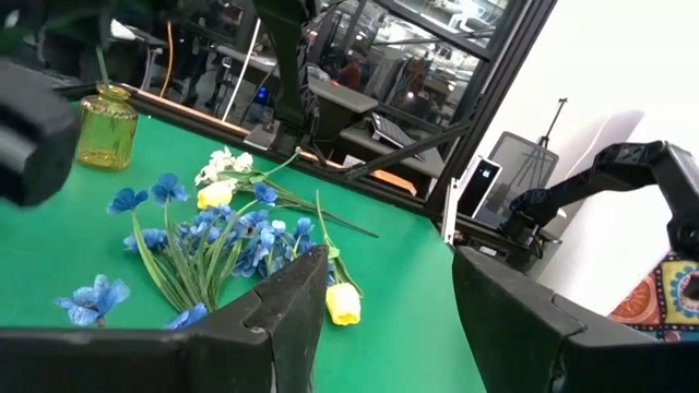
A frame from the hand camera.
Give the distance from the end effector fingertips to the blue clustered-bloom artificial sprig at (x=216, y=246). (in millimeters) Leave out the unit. 272
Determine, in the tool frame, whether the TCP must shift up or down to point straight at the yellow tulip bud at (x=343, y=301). down
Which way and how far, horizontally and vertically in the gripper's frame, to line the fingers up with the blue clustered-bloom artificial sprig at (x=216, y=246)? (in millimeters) 142 to the left, then 103 down
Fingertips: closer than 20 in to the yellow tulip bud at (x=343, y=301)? Yes
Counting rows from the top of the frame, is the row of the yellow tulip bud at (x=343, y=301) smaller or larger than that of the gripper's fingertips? Larger
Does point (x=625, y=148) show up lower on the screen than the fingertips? No
